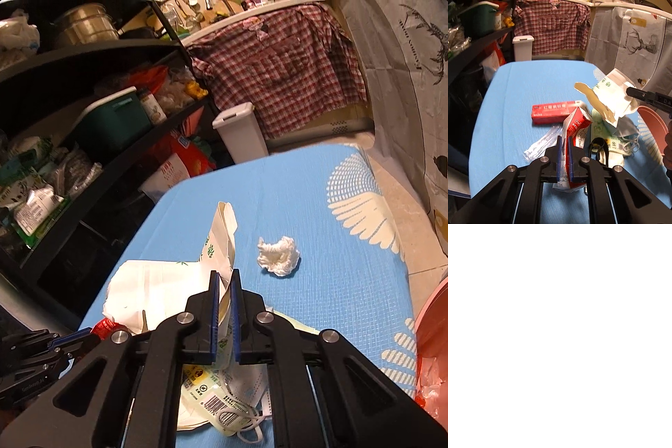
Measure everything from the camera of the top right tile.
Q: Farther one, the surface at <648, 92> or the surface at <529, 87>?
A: The surface at <529, 87>.
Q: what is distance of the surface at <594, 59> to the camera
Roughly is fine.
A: Approximately 37 in.
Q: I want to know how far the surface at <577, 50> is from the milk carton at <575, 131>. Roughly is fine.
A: Approximately 52 in.
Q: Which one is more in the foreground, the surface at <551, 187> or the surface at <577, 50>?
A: The surface at <551, 187>.
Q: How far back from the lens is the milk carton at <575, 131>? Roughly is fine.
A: Approximately 5 in.
